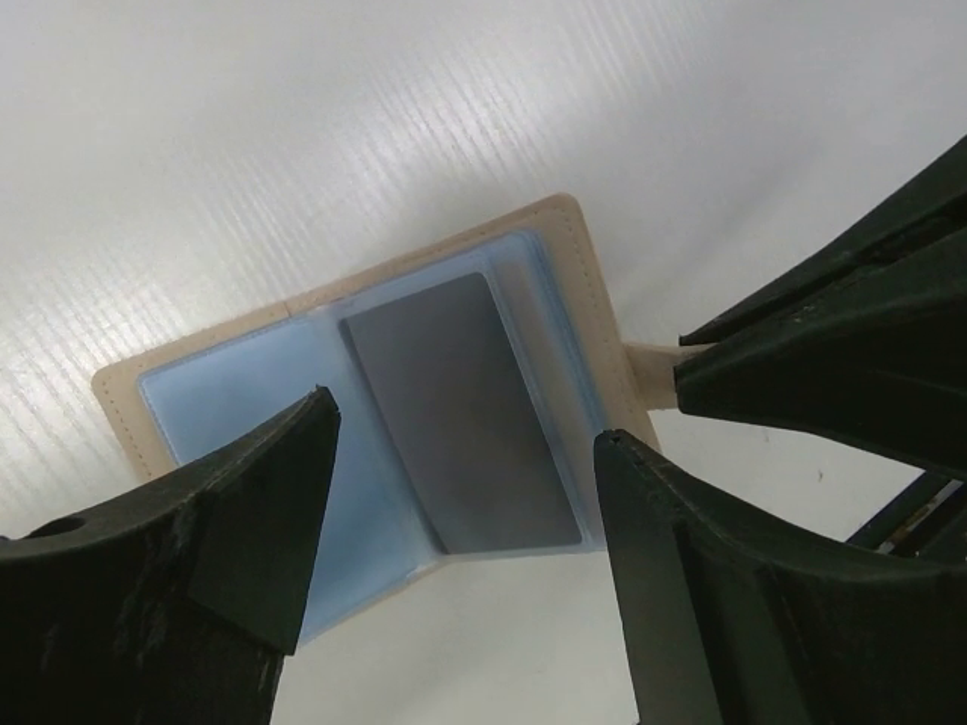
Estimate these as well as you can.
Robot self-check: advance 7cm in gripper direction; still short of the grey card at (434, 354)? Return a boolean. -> False
